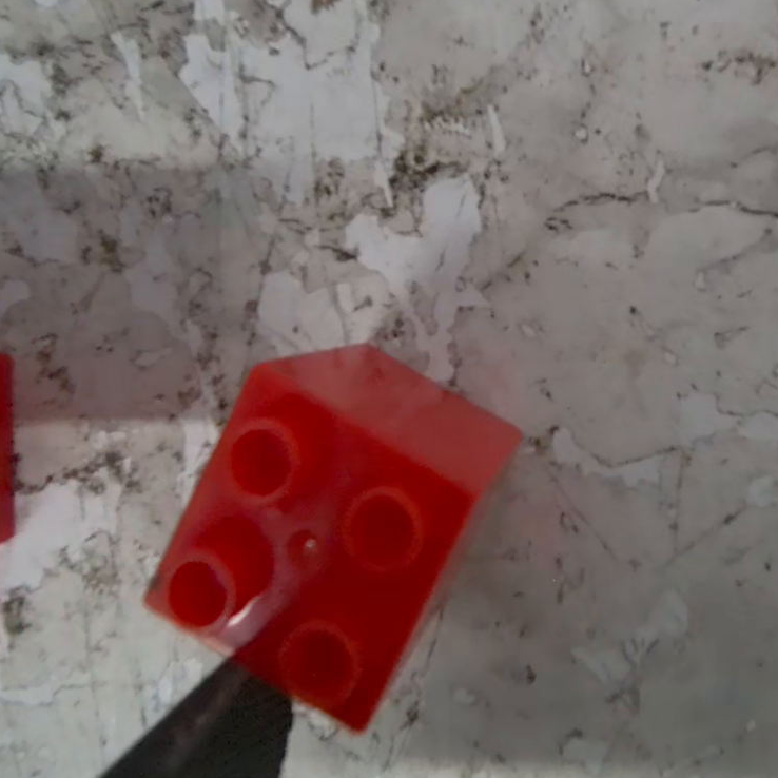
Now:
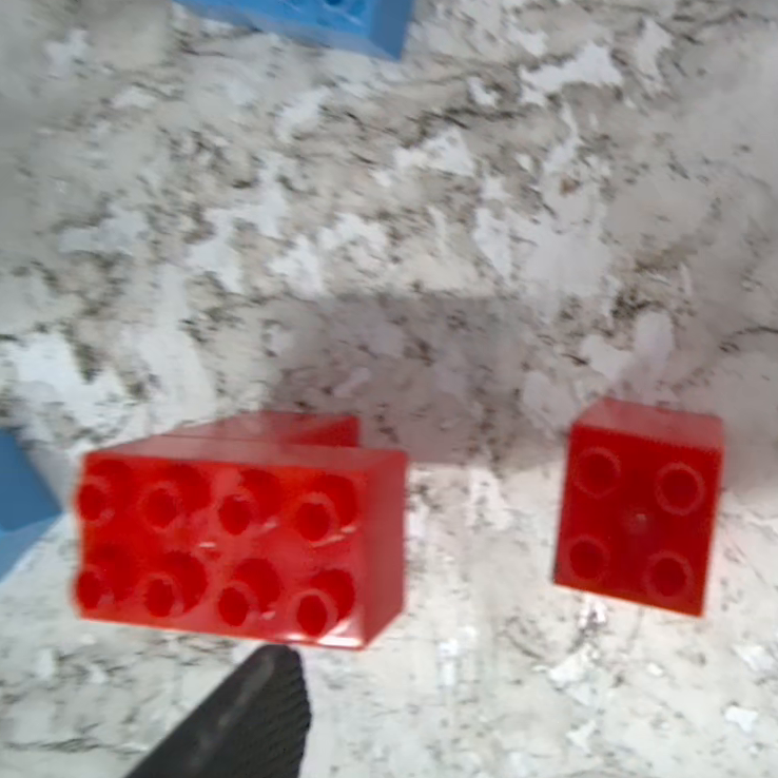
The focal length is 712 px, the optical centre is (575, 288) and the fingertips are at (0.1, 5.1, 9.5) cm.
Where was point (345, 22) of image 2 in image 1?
out of view
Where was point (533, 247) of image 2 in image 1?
[272, 89]
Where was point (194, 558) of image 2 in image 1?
out of view
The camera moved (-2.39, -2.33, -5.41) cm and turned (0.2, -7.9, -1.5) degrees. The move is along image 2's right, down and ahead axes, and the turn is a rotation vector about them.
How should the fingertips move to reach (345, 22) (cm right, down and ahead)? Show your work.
Same point in image 1: out of view, so can't triangulate
Estimated depth ≈ 17.7 cm
Right of the camera ≈ -5.7 cm
Down from the camera ≈ -6.2 cm
Offset = (right, down, depth) - fingertips = (-5.7, -6.2, 17.7) - (0.1, 5.1, 9.5) = (-5.8, -11.3, 8.2) cm
Would the fingertips close on that exact spot? no
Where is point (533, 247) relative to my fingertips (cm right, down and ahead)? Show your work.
Same point in image 1: (272, 89)
Lens distortion: small
Corrected for the turn = (272, 89) rotated by (-0.2, 7.9, 1.5) degrees = (387, 95)
Disparity in y = 95 - 247 = -152 px
Pixels from centre = 95 - 288 = -193 px
Depth = (focal length * move down - pixels from centre * move ahead) / disparity = (712 * (-2.33) - (-193) * (-5.41)) / (-152) = (-1658.96 - 1044.13) / (-152) = -2703.09 / (-152) = 17.8 cm
Right of the camera = (x - centre x) * depth / focal length = (533 - 575) * 17.8 / 712 = -1.1 cm
Down from the camera = (y - centre y) * depth / focal length = (247 - 288) * 17.8 / 712 = -1.0 cm
Offset = (right, down, depth) - fingertips = (-1.1, -1.0, 17.8) - (0.1, 5.1, 9.5) = (-1.2, -6.1, 8.3) cm
Would the fingertips close on that exact spot? no
